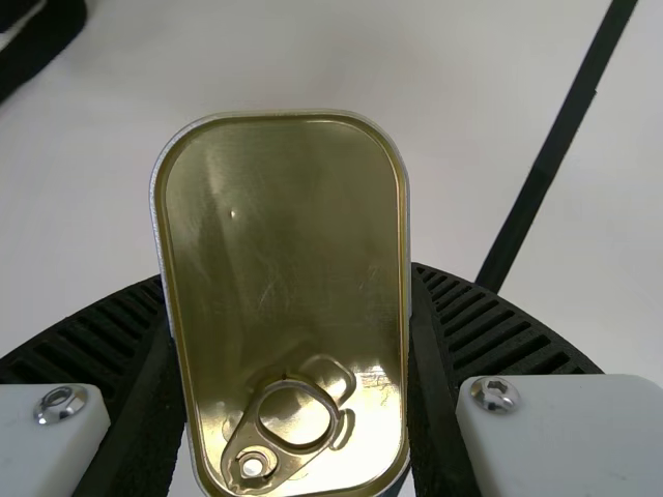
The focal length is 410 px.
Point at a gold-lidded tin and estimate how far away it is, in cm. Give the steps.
Position in the image: (280, 207)
Edge pixels: (168, 306), (408, 302)
Span in the image = √((408 - 168)² + (306 - 302)²) = 240 px
Physical span ≈ 5.2 cm
Distance = focal length × physical span / span in the image = 410 × 5.2 / 240 = 8.9 cm
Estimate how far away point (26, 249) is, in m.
0.243
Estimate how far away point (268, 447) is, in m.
0.090
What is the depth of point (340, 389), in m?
0.092
